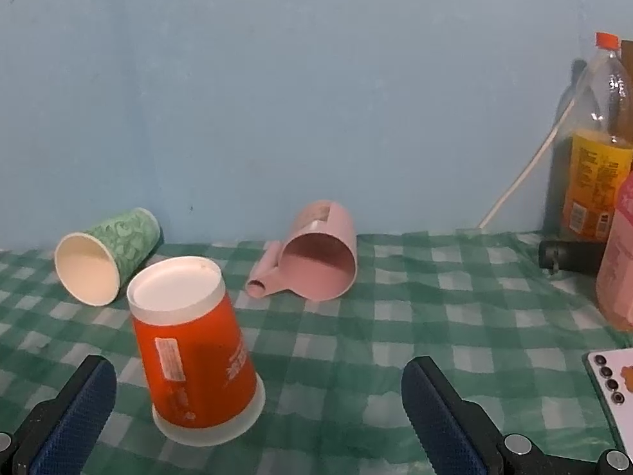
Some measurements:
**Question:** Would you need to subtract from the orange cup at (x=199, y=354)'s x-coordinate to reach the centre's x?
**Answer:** no

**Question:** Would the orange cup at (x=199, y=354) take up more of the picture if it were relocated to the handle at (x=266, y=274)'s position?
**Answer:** no

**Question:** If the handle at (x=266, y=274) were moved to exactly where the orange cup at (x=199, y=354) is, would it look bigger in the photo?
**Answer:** yes

